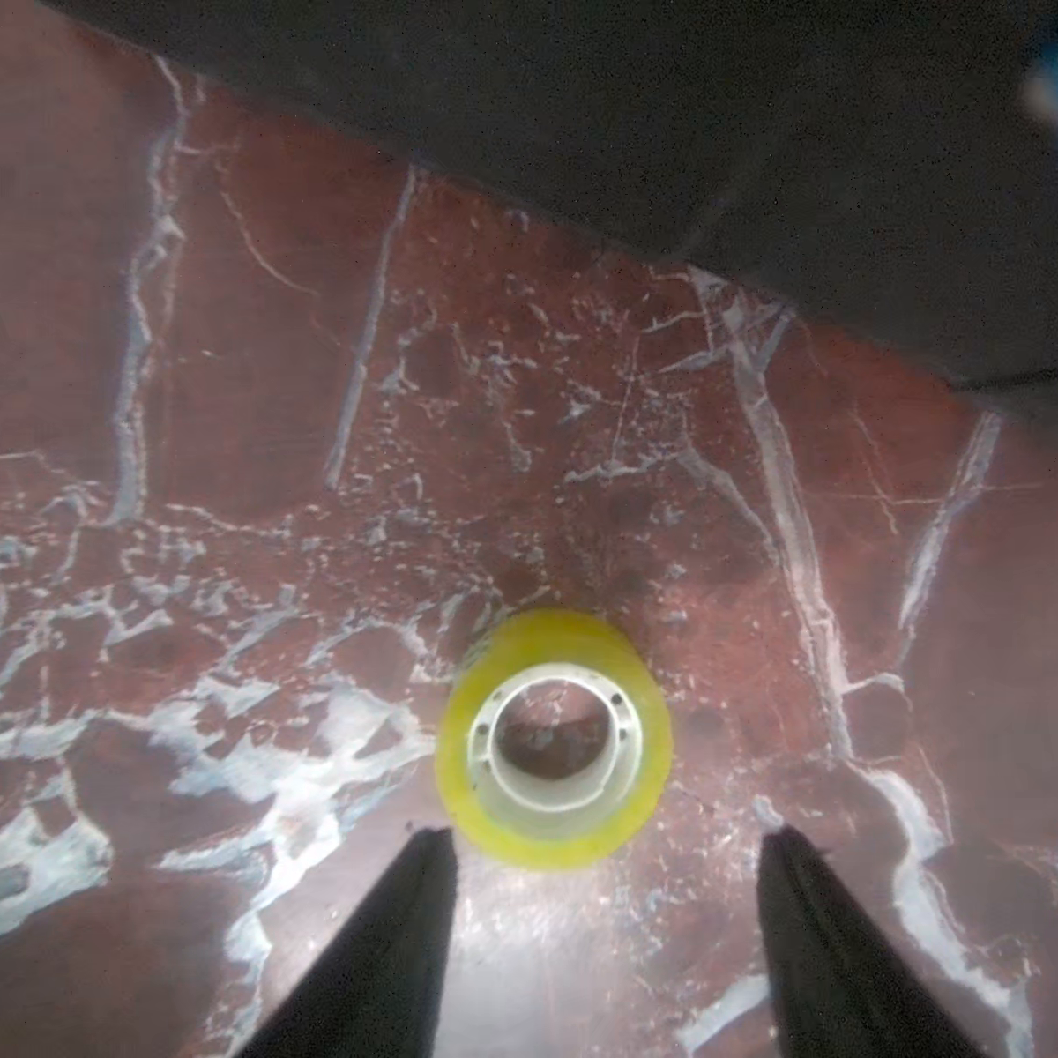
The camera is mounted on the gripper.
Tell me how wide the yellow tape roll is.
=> 4.8 cm
